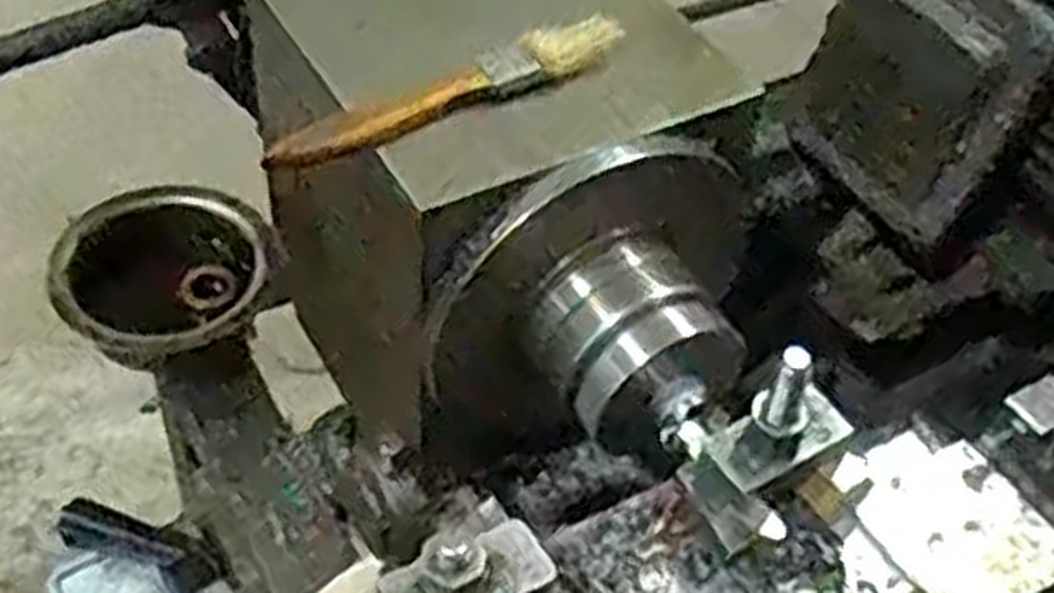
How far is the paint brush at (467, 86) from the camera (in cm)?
47.5
